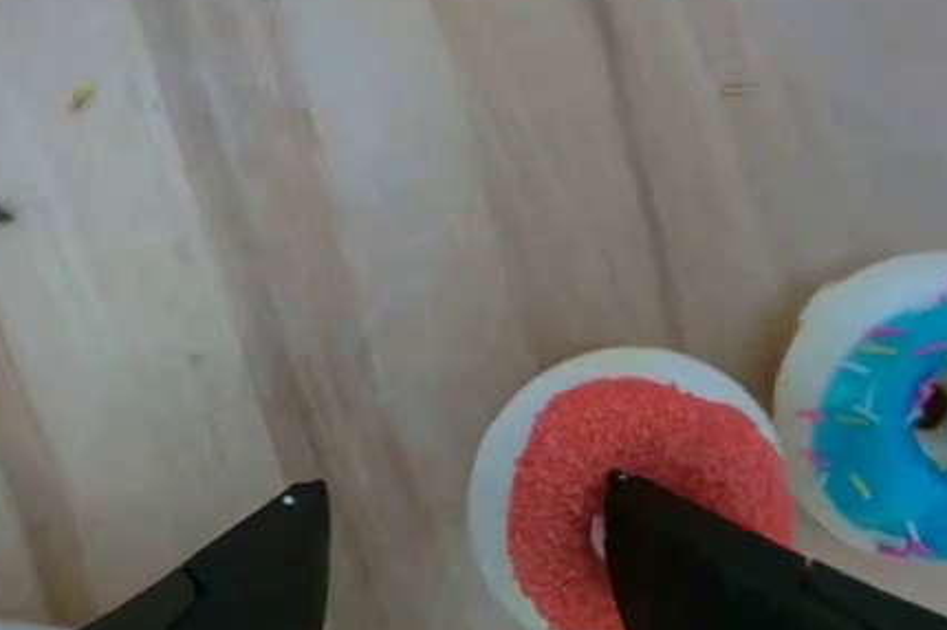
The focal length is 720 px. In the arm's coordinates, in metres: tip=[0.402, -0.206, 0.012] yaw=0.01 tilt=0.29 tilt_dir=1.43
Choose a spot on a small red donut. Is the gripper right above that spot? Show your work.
Small red donut: at (562, 474)
Where the gripper would land: (456, 485)
Gap right in the image ≈ 0.014 m
Gap up in the image ≈ 0.004 m
Image right, in the arm's axes = (cos(yaw), sin(yaw)) = (cos(0.01), sin(0.01)) = (1.000, 0.010)
Image up, in the arm's axes = (-sin(yaw), cos(yaw)) = (-0.010, 1.000)
Move = gap right × image right + gap up × image up = 0.014 × (1.000, 0.010) + 0.004 × (-0.010, 1.000) = (0.014, 0.004) m
New position = tip + move = (0.402, -0.206) + (0.014, 0.004) = (0.416, -0.202) m
Distance to move = √(0.014² + 0.004²) = 0.015 m
Lined up (within 0.02 m)? 0.015 < 0.02, so yes
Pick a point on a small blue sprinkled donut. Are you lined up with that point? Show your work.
Small blue sprinkled donut: at (939, 399)
Where the gripper would land: (456, 485)
Gap right in the image ≈ 0.080 m
Gap up in the image ≈ 0.013 m
Image right, in the arm's axes = (cos(yaw), sin(yaw)) = (cos(0.01), sin(0.01)) = (1.000, 0.010)
Image up, in the arm's axes = (-sin(yaw), cos(yaw)) = (-0.010, 1.000)
Move = gap right × image right + gap up × image up = 0.080 × (1.000, 0.010) + 0.013 × (-0.010, 1.000) = (0.080, 0.014) m
New position = tip + move = (0.402, -0.206) + (0.080, 0.014) = (0.482, -0.192) m
Distance to move = √(0.080² + 0.014²) = 0.081 m
Lined up (within 0.02 m)? 0.081 ≥ 0.02, so no
